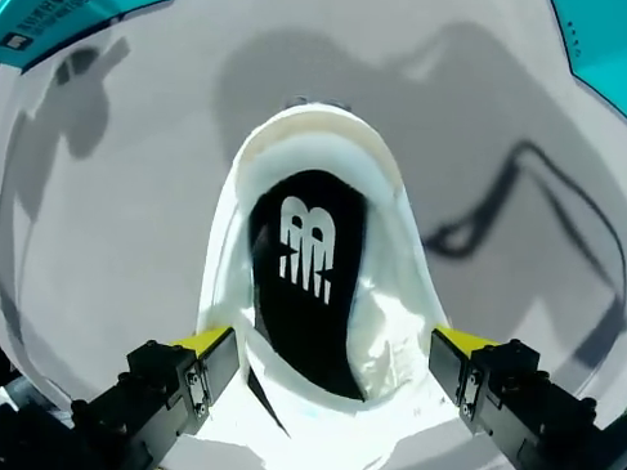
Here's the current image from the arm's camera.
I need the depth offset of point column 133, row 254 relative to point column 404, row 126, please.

2.8 cm

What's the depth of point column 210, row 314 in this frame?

10.5 cm

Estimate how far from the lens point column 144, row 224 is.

19.6 cm

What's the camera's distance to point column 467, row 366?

7.0 cm

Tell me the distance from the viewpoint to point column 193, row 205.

19.0 cm

